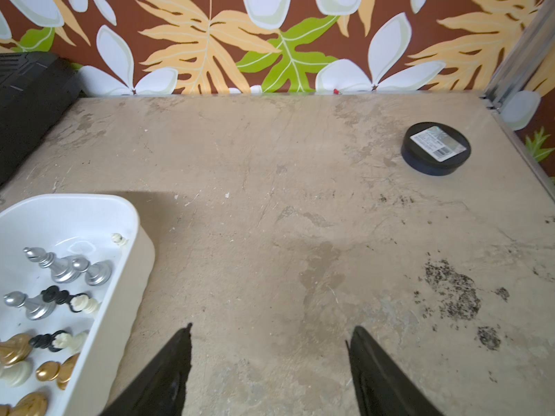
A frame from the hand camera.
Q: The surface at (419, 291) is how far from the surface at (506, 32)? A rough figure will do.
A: around 445 mm
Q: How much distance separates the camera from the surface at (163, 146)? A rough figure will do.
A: around 376 mm
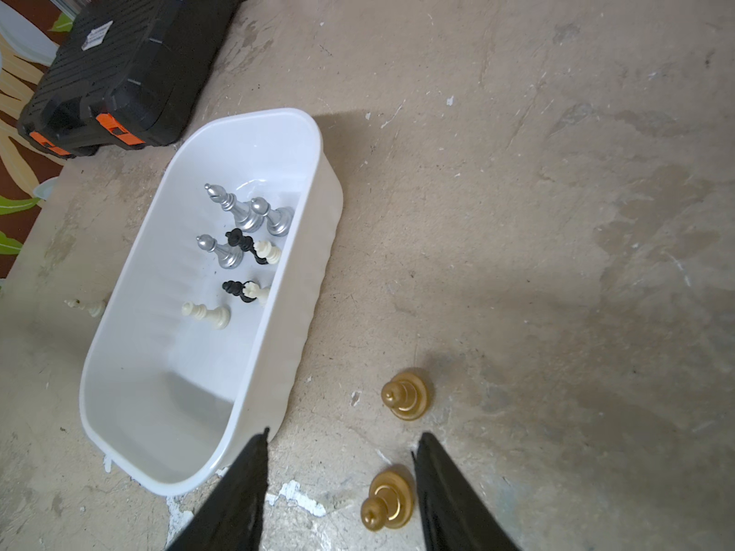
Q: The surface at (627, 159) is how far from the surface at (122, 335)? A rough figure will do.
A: around 372 mm
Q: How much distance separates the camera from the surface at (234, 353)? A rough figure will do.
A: around 251 mm
